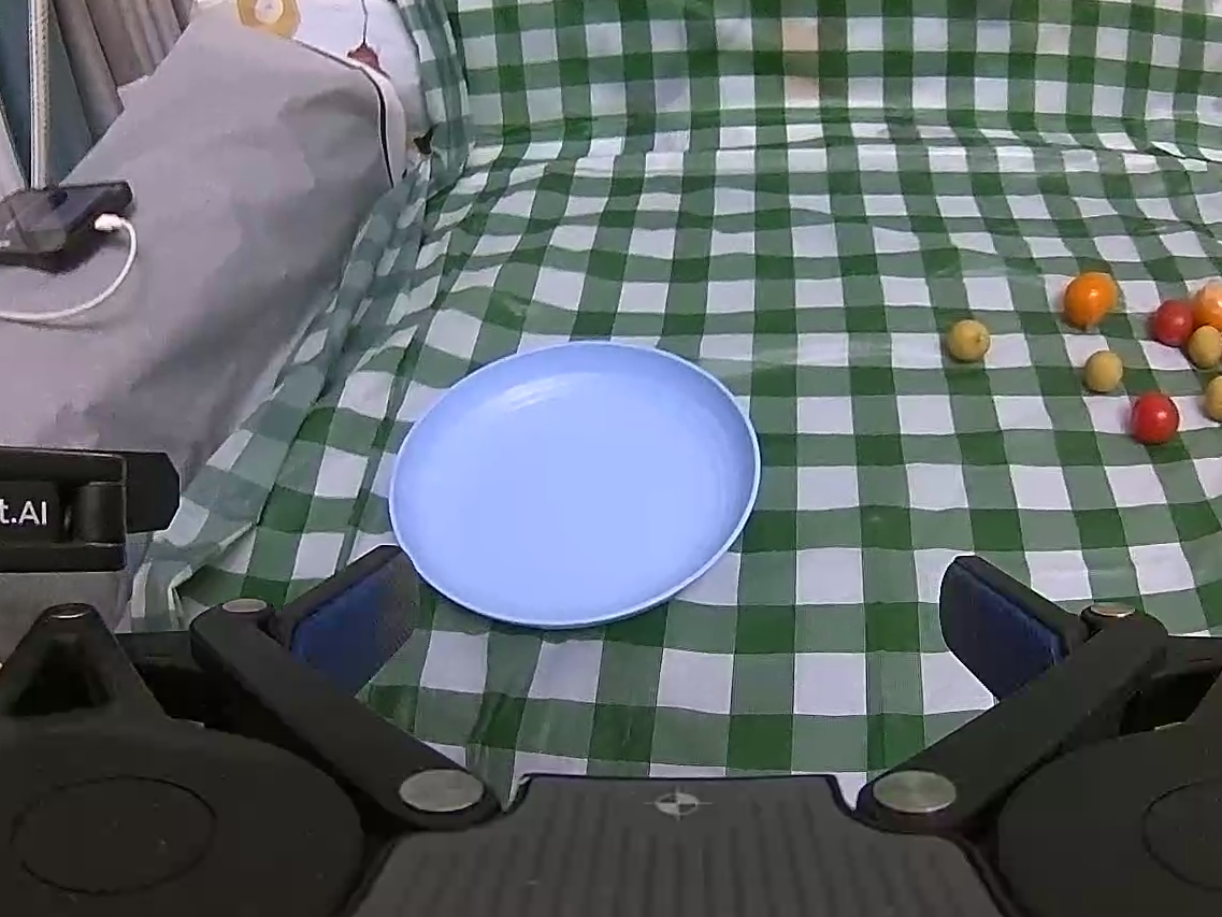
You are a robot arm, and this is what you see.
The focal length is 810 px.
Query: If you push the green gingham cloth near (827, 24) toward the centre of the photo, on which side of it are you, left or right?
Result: right
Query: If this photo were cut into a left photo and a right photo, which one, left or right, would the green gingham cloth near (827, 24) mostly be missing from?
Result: left
